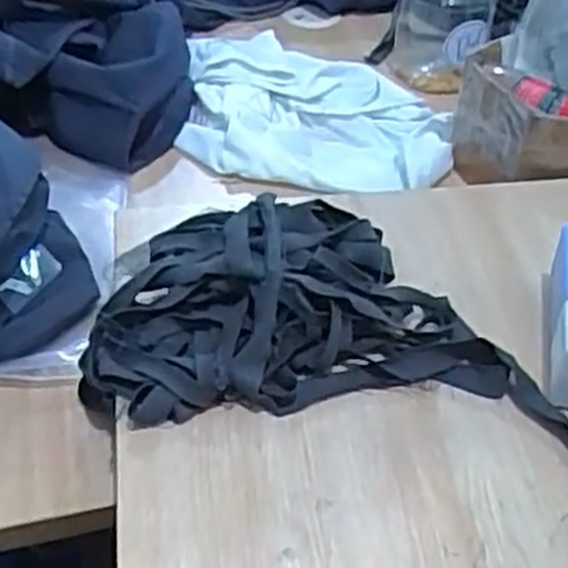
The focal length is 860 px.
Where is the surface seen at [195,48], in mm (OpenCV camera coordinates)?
(-84, -224, 856)

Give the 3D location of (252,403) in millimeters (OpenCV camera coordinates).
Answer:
(-18, 74, 523)

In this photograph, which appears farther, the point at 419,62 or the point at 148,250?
the point at 419,62

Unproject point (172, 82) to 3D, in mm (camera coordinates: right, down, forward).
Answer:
(-99, -179, 798)

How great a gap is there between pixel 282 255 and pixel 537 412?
0.184 metres

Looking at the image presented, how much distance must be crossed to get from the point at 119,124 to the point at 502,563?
1.644ft

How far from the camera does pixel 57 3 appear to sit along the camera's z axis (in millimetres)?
819

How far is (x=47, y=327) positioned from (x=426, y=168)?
34.2 centimetres

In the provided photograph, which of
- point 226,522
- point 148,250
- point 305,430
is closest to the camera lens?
point 226,522

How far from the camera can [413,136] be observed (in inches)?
30.75

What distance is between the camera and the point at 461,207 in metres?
0.683

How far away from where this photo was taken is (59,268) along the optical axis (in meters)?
0.662

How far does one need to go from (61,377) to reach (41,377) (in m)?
0.013

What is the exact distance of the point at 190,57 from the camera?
2.728 feet

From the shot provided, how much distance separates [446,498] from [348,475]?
56 mm

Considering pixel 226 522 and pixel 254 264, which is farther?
pixel 254 264

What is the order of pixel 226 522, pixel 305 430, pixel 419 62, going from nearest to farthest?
pixel 226 522 → pixel 305 430 → pixel 419 62

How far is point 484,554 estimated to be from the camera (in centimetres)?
45.3

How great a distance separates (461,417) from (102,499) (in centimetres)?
22.4

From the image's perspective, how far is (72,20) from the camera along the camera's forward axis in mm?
828

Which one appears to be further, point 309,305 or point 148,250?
point 148,250

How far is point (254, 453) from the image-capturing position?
50.5 cm

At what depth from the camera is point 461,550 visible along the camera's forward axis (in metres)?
0.455
